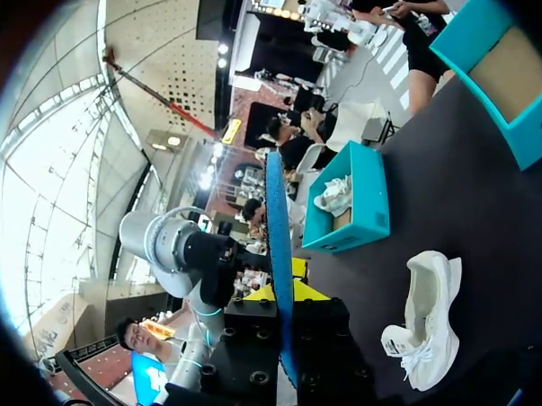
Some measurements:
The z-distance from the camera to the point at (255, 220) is 2.58 m.
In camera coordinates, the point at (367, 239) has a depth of 0.52 m.
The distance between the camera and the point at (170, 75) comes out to 4.77 m.
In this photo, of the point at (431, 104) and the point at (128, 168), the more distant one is the point at (128, 168).
